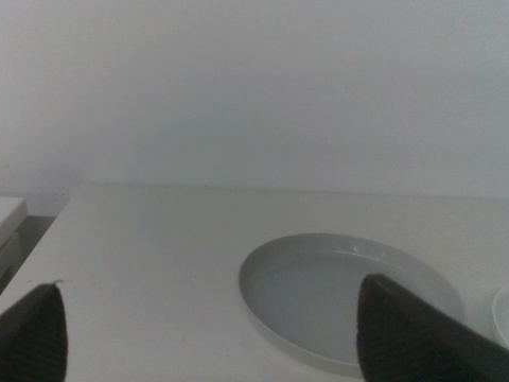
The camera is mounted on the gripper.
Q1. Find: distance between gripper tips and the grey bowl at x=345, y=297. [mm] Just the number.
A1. 353

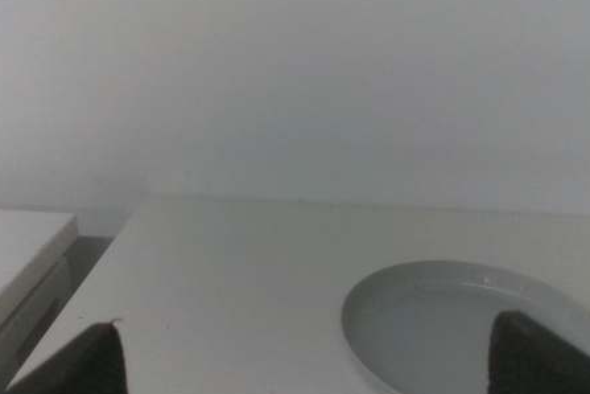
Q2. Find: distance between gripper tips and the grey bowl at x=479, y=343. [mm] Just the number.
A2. 351

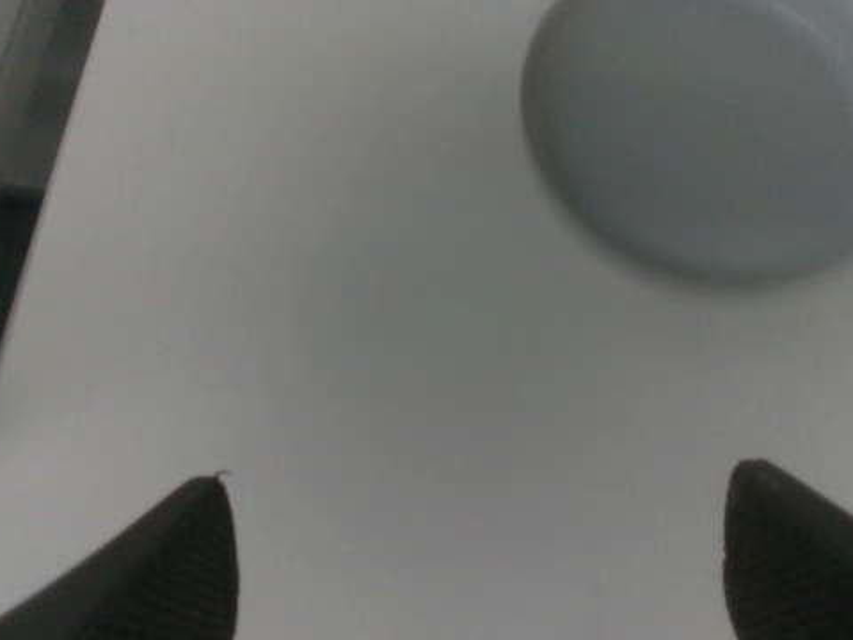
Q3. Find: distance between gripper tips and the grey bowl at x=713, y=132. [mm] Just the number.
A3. 335

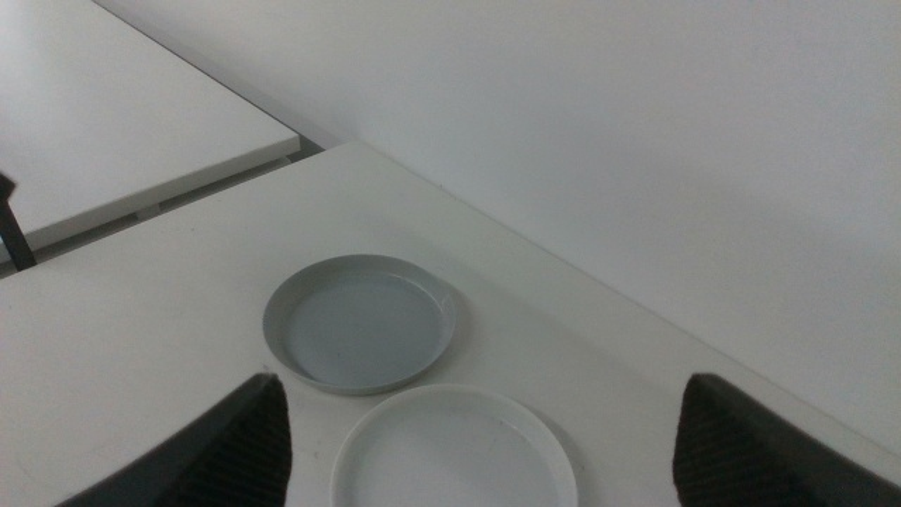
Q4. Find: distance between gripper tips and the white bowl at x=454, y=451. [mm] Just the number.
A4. 432

